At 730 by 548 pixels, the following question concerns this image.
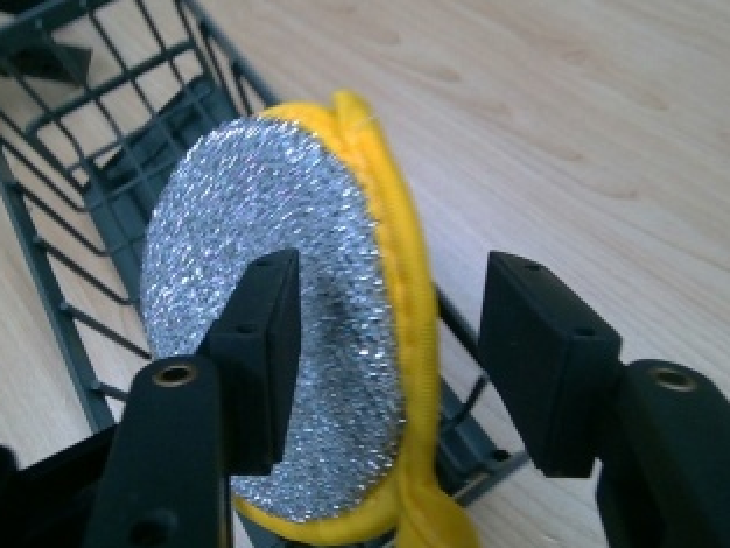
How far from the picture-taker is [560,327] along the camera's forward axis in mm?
75

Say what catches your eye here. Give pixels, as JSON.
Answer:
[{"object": "basket", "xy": [33, 145]}]

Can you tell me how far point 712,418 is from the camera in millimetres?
61

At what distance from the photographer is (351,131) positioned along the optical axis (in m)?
0.115

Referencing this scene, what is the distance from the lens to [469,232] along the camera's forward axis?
0.253m

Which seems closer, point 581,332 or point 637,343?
point 581,332

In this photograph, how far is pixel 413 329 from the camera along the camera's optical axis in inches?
4.35

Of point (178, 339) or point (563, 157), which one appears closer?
point (178, 339)

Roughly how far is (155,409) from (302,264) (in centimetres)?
5.8

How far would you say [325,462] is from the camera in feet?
0.401

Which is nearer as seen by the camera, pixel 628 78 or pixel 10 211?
pixel 10 211

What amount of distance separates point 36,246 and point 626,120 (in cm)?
28.2

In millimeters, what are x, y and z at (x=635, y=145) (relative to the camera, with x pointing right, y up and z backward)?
(141, 67, -268)

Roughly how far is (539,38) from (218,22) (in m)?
0.207

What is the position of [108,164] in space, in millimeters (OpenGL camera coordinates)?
(-135, 58, -261)

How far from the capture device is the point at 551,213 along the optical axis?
0.834ft

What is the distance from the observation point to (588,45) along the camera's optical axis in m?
0.300

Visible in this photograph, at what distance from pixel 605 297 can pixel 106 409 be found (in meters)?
0.208
